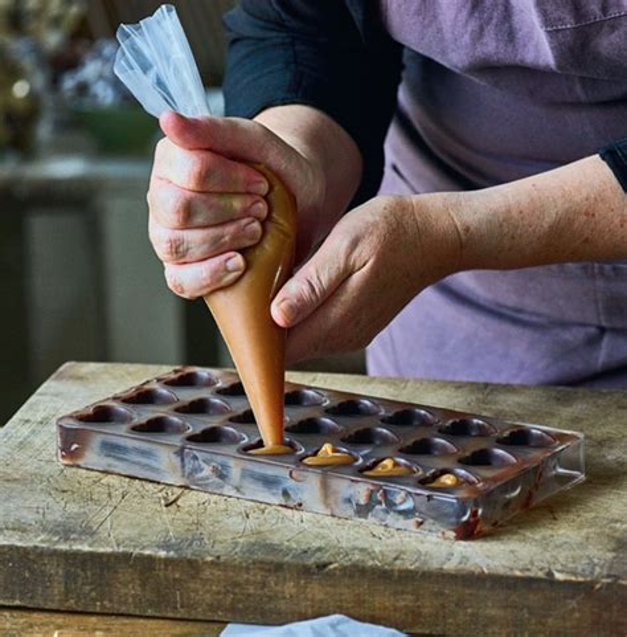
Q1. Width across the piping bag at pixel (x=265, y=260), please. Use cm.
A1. I'd put it at 7.1 centimetres.

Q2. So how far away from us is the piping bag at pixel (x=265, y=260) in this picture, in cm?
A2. It's roughly 115.4 centimetres from the lens.

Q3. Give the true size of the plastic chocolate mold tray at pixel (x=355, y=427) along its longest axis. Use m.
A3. 0.270 metres or so.

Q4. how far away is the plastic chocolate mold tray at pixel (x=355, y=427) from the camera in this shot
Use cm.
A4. 115.7 centimetres from the camera.

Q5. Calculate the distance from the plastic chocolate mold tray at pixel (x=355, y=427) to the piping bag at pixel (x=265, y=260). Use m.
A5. ~0.100 metres

